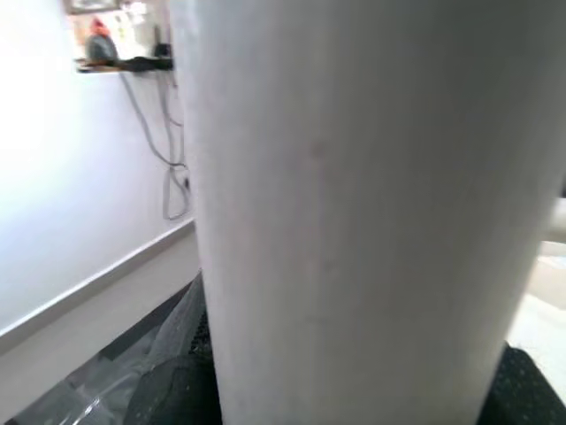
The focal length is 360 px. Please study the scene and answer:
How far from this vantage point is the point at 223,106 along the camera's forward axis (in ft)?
0.144

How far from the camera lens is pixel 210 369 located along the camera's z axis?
64 mm

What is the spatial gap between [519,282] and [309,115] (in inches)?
1.61

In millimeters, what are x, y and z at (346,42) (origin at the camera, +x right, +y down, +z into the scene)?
(7, -17, 37)

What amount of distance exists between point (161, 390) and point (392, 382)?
0.036 meters

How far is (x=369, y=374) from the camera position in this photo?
0.053 m

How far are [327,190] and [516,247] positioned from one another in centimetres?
2.8

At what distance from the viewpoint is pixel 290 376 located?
0.186 ft

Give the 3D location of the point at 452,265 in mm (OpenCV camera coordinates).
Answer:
(22, 7, 46)

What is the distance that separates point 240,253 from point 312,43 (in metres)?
0.029

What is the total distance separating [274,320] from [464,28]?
0.140 feet

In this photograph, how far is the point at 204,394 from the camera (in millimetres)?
60

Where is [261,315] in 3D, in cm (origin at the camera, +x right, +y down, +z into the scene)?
(-0.3, 1.6, 5.4)

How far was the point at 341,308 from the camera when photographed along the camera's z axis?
1.89 inches

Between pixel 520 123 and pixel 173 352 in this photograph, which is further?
pixel 173 352

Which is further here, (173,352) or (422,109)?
(173,352)

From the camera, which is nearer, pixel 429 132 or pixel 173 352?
pixel 429 132

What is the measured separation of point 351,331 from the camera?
1.94 inches

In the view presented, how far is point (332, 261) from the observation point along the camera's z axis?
46 millimetres

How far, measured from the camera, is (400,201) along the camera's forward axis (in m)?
0.041

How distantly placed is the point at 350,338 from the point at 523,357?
0.039m
